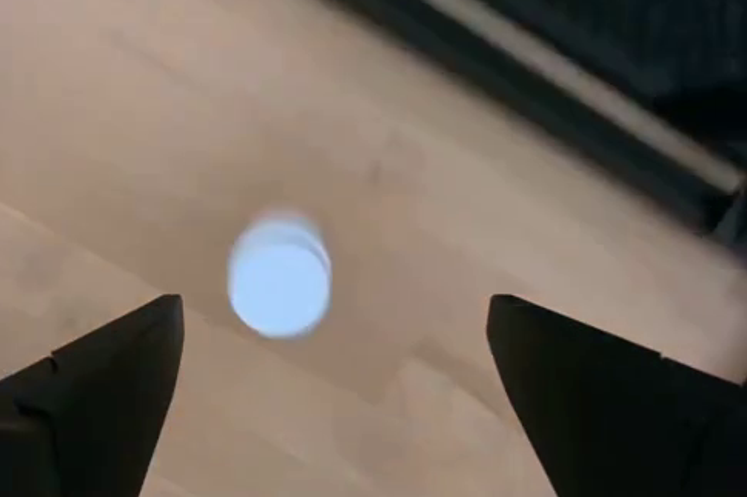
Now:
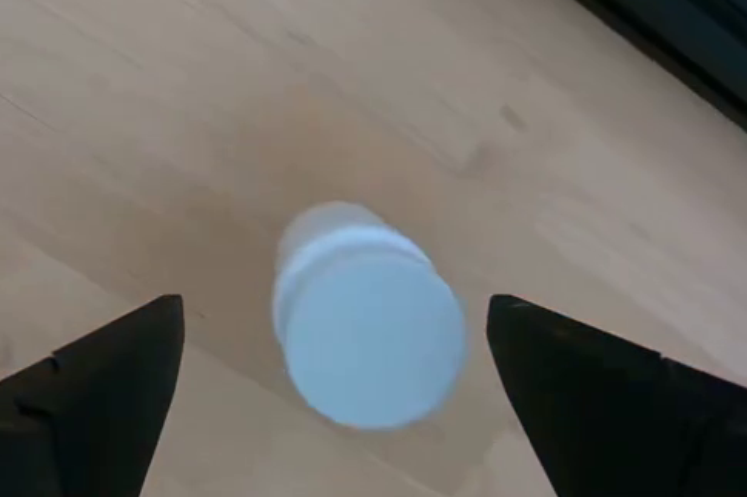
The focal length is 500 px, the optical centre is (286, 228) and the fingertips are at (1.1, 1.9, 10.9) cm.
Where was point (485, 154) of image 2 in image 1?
[377, 170]
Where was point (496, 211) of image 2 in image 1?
[389, 209]
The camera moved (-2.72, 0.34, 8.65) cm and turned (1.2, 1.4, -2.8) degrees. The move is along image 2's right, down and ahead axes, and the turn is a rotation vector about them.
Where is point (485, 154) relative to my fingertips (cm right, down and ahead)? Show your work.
In image 1: (377, 170)
Lens distortion: small
Without the rotation = (377, 170) rotated by (-1.2, -1.4, 2.8) degrees = (367, 185)
Shift in x = 367 − 485 = -118 px
Pixels from centre = 367 − 286 = 81 px
Depth = (focal length × move right − pixels from centre × move ahead) / shift = (500 × (-2.72) − 81 × 8.65) / (-118) = (-1360 − 700.65) / (-118) = -2060.65 / (-118) = 17.5 cm
Right of the camera = (x − centre x) × depth / focal length = (485 − 286) × 17.5 / 500 = 7.0 cm
Down from the camera = (y − centre y) × depth / focal length = (154 − 228) × 17.5 / 500 = -2.6 cm
Offset = (right, down, depth) − fingertips = (7.0, -2.6, 17.5) − (1.1, 1.9, 10.9) = (5.9, -4.5, 6.6) cm
Would closing now pinch that exact spot? no
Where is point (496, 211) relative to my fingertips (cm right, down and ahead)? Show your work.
In image 1: (389, 209)
Lens distortion: small
Without the rotation = (389, 209) rotated by (-1.2, -1.4, 2.8) degrees = (377, 224)
Shift in x = 377 − 496 = -119 px
Pixels from centre = 377 − 286 = 91 px
Depth = (focal length × move right − pixels from centre × move ahead) / shift = (500 × (-2.72) − 91 × 8.65) / (-119) = (-1360 − 787.15) / (-119) = -2147.15 / (-119) = 18.0 cm
Right of the camera = (x − centre x) × depth / focal length = (496 − 286) × 18.0 / 500 = 7.6 cm
Down from the camera = (y − centre y) × depth / focal length = (211 − 228) × 18.0 / 500 = -0.6 cm
Offset = (right, down, depth) − fingertips = (7.6, -0.6, 18.0) − (1.1, 1.9, 10.9) = (6.5, -2.5, 7.1) cm
Would closing now pinch that exact spot? no
